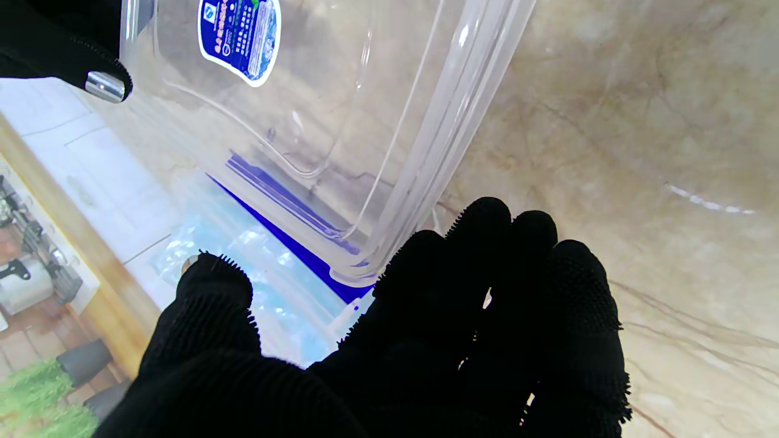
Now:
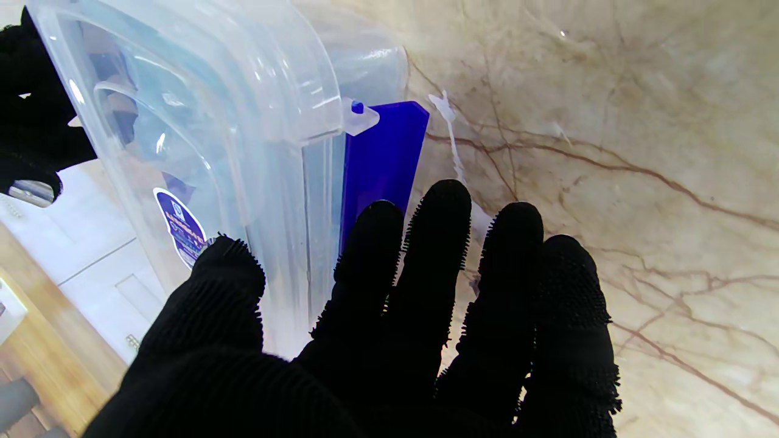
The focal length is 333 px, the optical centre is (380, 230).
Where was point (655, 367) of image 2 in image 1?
hidden
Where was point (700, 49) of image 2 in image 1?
[579, 178]
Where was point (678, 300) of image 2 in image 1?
hidden
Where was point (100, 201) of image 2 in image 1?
[155, 191]
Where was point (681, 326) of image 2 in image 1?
hidden
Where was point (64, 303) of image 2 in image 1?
[128, 280]
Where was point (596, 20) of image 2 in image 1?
[518, 147]
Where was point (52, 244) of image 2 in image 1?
[117, 228]
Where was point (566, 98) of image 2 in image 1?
[503, 190]
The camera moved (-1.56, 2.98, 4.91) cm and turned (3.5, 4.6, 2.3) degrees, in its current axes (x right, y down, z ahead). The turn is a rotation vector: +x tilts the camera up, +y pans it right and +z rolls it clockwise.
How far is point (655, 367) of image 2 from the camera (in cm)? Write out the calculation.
Match in image 1: hidden, so can't triangulate
Depth: about 12.7 cm
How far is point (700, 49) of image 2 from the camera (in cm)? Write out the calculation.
Match in image 1: (579, 178)
Lens distortion: small
With the camera's turn undone = (579, 178) rotated by (-3.5, -4.6, -2.3) degrees = (541, 193)
Parallax in x = 541 - 700 = -159 px
Pixels from centre = 541 - 380 = 161 px
Depth = (focal length * move right - pixels from centre * move ahead) / parallax = (333 * (-1.56) - 161 * 4.91) / (-159) = (-519.48 - 790.51) / (-159) = -1309.99 / (-159) = 8.2 cm
